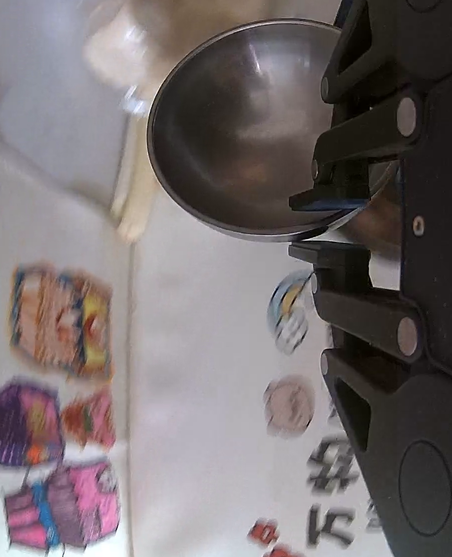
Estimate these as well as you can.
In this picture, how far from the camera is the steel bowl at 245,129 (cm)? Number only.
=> 17.3
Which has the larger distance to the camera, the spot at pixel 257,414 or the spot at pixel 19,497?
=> spot at pixel 257,414
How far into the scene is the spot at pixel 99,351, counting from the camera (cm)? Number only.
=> 27.5
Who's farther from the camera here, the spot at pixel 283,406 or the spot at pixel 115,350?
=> spot at pixel 115,350
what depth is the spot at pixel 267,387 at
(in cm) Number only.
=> 25.1
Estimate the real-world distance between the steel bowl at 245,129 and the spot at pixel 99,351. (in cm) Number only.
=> 19.7
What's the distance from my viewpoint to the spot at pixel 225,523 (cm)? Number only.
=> 23.3
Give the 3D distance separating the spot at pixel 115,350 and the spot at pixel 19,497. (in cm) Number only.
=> 14.5
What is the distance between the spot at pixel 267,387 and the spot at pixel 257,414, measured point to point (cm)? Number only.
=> 2.1
